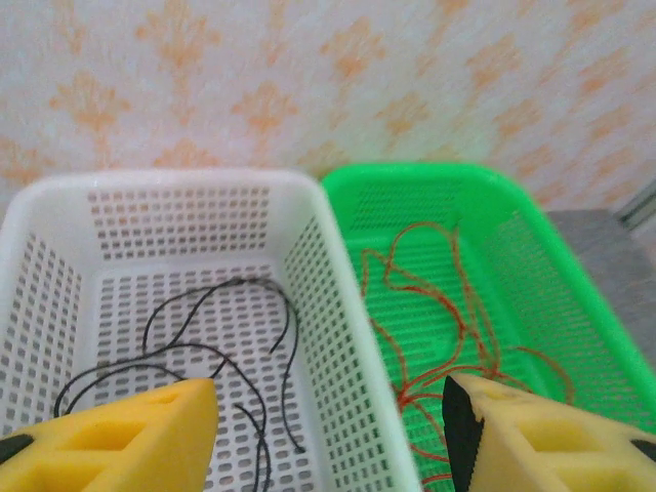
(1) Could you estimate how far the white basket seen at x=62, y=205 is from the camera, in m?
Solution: 0.344m.
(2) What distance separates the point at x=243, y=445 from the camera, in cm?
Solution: 33.7cm.
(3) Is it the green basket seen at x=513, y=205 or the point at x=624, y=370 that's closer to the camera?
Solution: The point at x=624, y=370.
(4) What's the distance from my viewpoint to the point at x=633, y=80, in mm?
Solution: 442mm.
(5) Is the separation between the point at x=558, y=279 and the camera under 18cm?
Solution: No.
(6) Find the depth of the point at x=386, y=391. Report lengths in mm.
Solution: 287mm.
